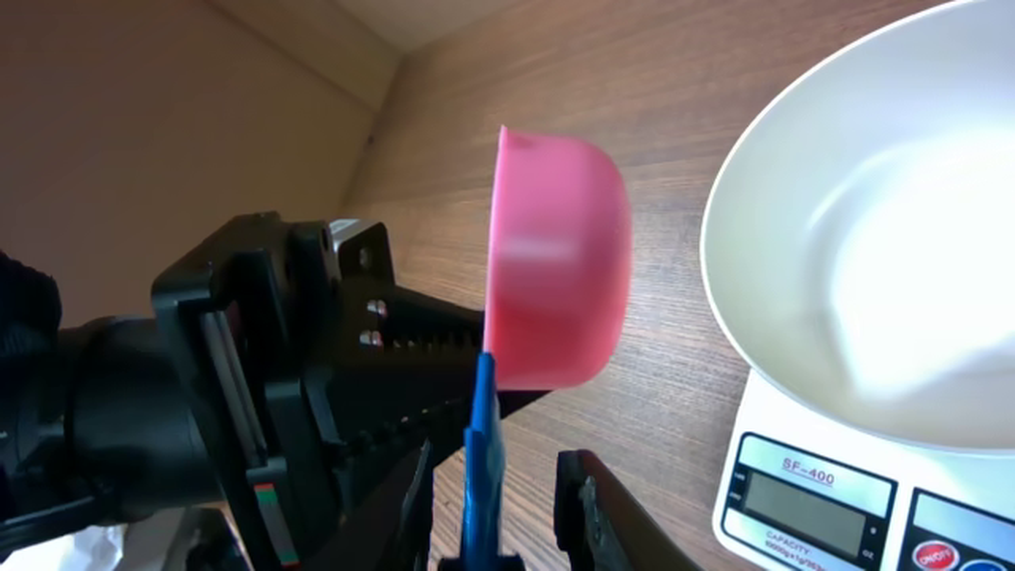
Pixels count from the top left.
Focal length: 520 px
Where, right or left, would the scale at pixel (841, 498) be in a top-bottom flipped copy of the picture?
right
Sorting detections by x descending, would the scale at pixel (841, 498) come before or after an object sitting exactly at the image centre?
before
